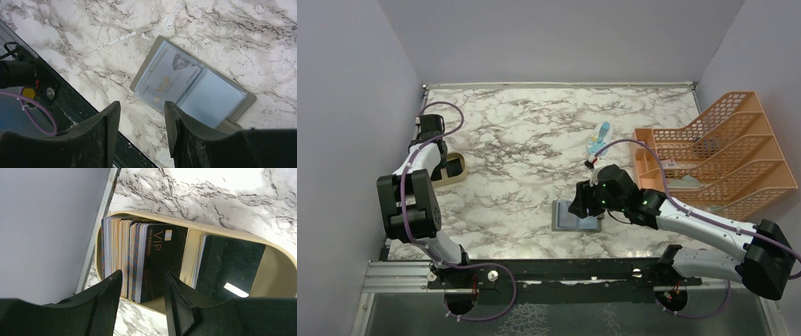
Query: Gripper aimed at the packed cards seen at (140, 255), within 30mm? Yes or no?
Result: Yes
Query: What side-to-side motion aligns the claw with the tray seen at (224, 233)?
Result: The left-right offset of the tray seen at (224, 233) with respect to the end effector is 67mm right.
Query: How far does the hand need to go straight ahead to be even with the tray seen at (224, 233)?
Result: The approach depth from the fingertips to the tray seen at (224, 233) is about 8mm.
